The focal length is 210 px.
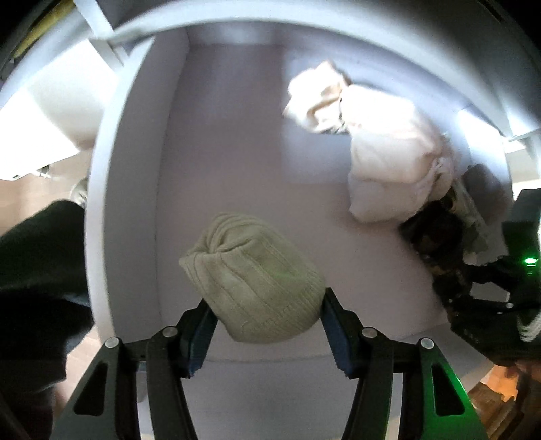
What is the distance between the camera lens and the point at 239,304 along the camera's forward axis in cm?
9.4

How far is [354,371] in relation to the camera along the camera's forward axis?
6.2 centimetres

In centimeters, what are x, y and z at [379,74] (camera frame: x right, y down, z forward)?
(15.2, -22.2, 19.0)

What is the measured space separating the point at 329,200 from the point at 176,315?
0.569ft

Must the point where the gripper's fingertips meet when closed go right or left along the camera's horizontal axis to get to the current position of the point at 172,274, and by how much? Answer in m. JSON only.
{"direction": "left", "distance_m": 0.082}

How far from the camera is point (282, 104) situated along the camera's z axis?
0.18 meters

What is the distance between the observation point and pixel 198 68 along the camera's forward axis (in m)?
0.17

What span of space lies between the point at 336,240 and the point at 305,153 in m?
0.08

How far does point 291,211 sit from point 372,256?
0.296ft

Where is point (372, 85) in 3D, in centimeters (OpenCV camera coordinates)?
(13.0, -18.9, 18.7)

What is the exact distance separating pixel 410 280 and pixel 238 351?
0.630 ft

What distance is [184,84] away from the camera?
0.17 metres

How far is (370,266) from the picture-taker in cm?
18.3

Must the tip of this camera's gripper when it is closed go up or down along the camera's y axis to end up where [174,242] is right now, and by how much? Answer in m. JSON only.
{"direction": "up", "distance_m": 0.031}

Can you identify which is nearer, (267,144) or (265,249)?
(265,249)

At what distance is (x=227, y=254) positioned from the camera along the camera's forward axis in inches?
3.78

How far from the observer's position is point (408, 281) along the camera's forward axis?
18.7cm

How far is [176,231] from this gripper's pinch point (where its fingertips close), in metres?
0.10

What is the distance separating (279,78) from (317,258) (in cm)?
18.9

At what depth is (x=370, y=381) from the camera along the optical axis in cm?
4.9

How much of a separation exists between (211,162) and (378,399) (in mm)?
190

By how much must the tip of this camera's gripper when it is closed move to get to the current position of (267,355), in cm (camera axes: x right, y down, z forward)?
(0.0, 7.6, 4.5)

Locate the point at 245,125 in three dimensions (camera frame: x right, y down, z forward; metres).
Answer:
(-0.020, -0.103, 0.175)

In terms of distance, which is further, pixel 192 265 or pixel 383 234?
pixel 383 234
